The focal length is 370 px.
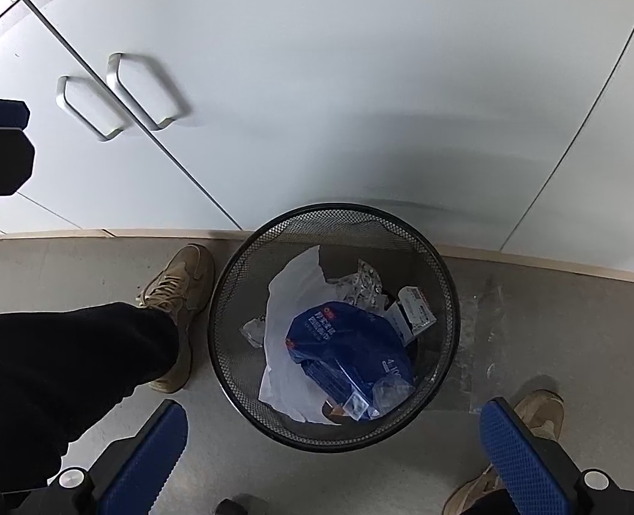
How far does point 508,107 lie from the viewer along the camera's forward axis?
289mm

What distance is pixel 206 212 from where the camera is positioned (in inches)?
23.69

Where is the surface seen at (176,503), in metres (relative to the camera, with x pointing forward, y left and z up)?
(0.562, 0.278, -0.464)

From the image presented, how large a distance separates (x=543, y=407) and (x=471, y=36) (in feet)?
1.714

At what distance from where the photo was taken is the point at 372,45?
0.254m

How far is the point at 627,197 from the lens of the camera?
0.356 m

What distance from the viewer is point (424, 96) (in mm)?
303

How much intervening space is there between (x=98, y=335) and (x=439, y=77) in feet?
1.450

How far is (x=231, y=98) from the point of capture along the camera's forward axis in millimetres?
333

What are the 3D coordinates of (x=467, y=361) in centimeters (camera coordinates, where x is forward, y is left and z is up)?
(55.8, -24.8, -16.8)

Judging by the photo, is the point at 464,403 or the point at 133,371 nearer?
the point at 133,371

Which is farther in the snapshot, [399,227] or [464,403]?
[464,403]

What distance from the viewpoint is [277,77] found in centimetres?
30.2

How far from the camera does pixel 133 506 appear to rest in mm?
65

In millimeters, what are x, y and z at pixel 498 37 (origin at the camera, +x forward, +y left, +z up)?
(218, -132, 170)

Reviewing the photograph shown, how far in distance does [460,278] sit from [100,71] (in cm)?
59.7

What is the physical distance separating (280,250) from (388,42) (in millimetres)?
287

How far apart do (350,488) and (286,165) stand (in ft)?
1.666

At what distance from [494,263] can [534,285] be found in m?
0.085

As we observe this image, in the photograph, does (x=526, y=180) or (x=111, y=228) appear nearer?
(x=526, y=180)

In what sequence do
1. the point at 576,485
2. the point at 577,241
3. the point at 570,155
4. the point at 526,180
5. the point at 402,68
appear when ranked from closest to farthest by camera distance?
the point at 576,485
the point at 402,68
the point at 570,155
the point at 526,180
the point at 577,241

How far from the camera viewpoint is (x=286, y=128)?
14.86 inches

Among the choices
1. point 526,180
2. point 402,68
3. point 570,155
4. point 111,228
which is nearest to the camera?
point 402,68
